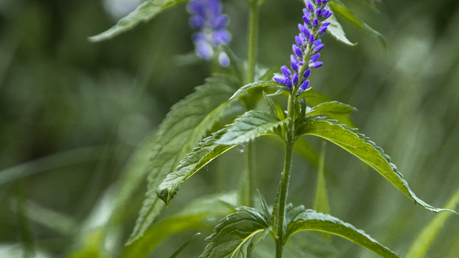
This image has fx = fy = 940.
Query: Is distance camera to the green leaf seen at (430, 236) smaller than 920 mm? Return a boolean.
Result: true
Query: Is distance camera to the lance-shaped leaf seen at (182, 139) smaller than 200 mm? Return a boolean.
Result: false
Query: Is distance camera to the spot at (194, 112) smaller than 900 mm? Return a boolean.
Result: true
Query: What is the Euclidean distance between the lance-shaped leaf seen at (182, 139) and the green leaf seen at (430, 236)? (in millimeters) No need to be exact. Tell me briefly.
Result: Around 164 mm, point to point.
